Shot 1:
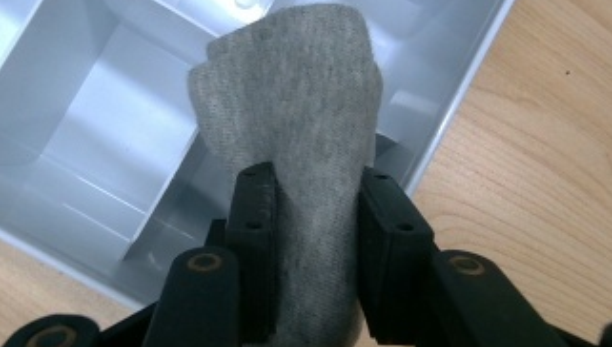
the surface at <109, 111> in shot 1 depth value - 18 cm
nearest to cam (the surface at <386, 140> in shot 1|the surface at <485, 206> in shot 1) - The surface at <386, 140> in shot 1
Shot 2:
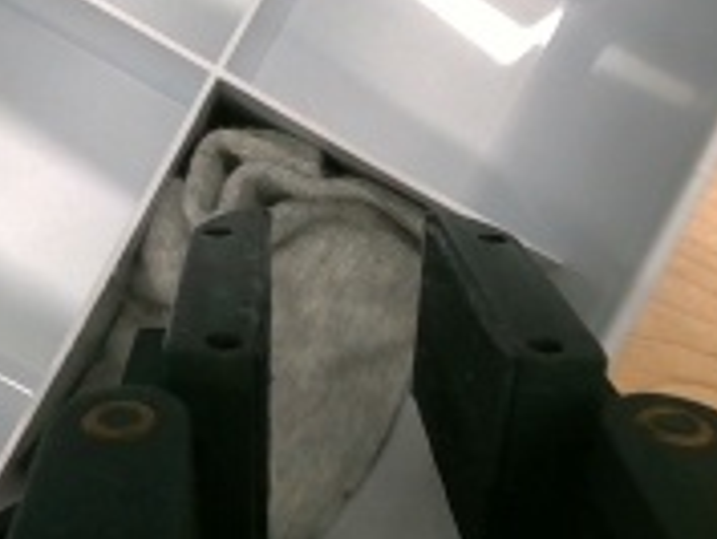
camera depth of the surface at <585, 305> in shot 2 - 12 cm
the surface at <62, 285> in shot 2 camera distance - 18 cm
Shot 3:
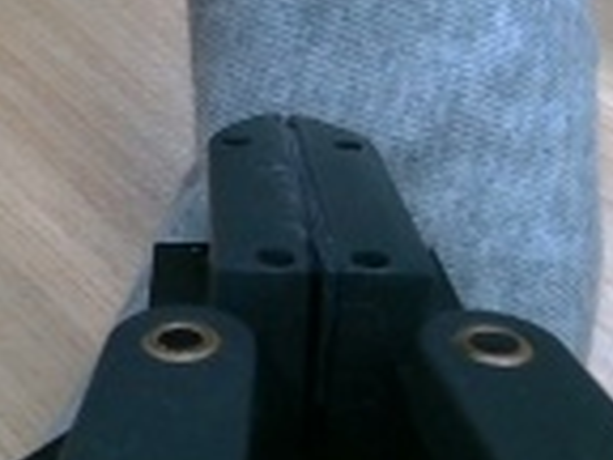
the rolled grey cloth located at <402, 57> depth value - 9 cm
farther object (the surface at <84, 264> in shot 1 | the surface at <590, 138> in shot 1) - The surface at <590, 138> in shot 1
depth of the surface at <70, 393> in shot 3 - 12 cm
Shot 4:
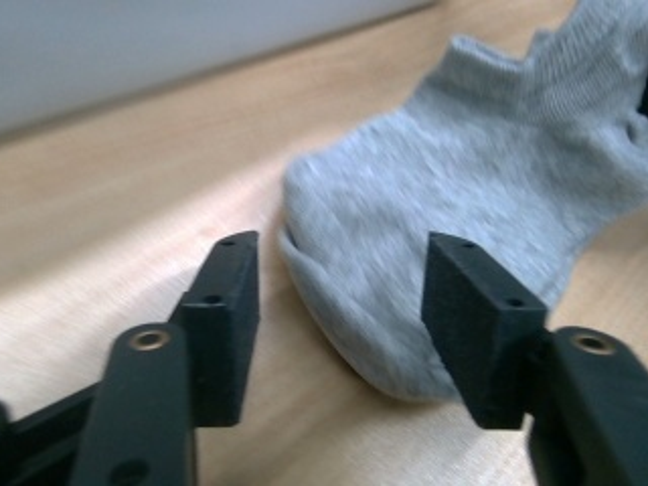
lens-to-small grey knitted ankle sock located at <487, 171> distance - 15 cm
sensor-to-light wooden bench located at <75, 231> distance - 11 cm
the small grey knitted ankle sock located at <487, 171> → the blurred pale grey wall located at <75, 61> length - 13 cm
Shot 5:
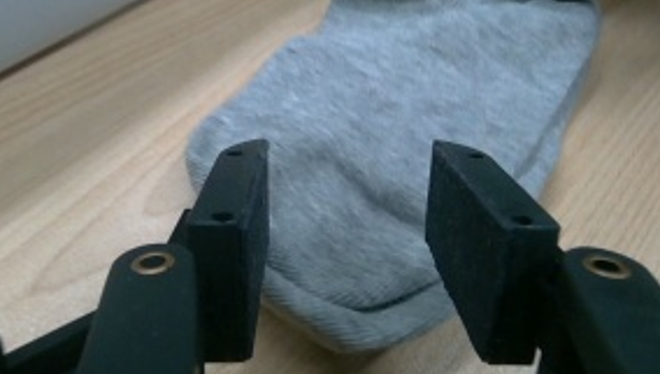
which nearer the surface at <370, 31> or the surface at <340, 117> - The surface at <340, 117>
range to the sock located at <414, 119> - 13 cm
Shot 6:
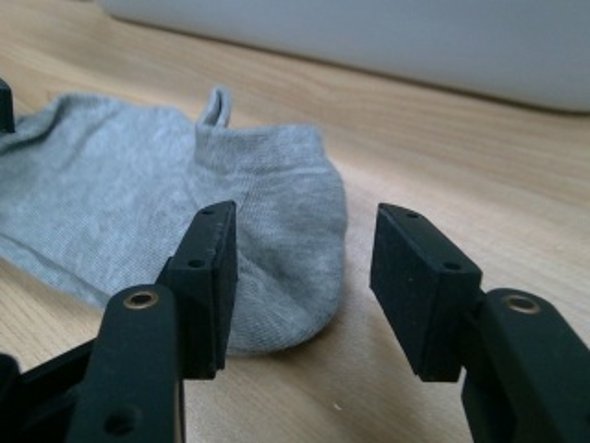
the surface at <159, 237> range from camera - 12 cm
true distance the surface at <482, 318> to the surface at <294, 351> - 6 cm
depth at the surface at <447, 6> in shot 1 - 17 cm
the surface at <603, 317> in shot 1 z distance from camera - 22 cm
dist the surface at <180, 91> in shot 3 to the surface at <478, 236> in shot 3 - 7 cm
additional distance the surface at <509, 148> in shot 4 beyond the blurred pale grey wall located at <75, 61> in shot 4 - 3 cm
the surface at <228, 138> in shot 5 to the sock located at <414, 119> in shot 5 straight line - 5 cm
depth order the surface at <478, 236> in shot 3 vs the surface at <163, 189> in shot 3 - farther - The surface at <163, 189> in shot 3
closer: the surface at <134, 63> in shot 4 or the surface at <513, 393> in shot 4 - The surface at <513, 393> in shot 4
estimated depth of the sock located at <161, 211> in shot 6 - 13 cm
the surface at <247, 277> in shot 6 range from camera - 10 cm
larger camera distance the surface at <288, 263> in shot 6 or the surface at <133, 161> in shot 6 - The surface at <133, 161> in shot 6
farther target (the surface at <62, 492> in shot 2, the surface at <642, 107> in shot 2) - The surface at <642, 107> in shot 2
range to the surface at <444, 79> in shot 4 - 16 cm
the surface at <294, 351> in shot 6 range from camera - 11 cm
